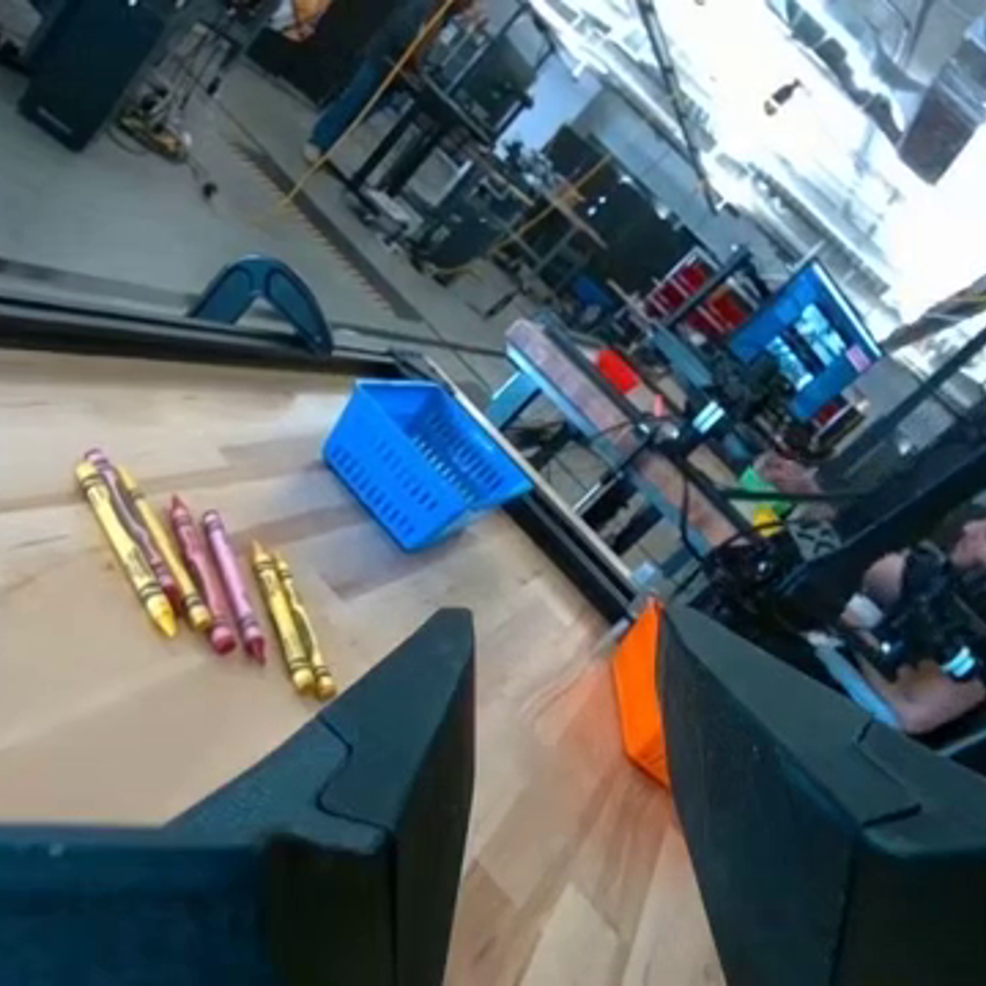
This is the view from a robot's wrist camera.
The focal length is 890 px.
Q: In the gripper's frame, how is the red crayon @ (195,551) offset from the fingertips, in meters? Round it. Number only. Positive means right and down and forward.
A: [-0.15, 0.10, 0.27]
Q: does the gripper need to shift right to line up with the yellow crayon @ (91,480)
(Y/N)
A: N
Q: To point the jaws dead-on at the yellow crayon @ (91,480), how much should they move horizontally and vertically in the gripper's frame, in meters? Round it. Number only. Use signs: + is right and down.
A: [-0.18, 0.07]
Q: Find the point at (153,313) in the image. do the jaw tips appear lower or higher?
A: lower
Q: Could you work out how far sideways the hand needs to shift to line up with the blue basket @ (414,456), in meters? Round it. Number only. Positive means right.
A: -0.06
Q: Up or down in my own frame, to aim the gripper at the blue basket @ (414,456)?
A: down
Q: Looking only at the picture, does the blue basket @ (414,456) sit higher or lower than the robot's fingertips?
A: higher
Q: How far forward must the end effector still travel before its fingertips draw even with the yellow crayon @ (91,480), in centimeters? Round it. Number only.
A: 26
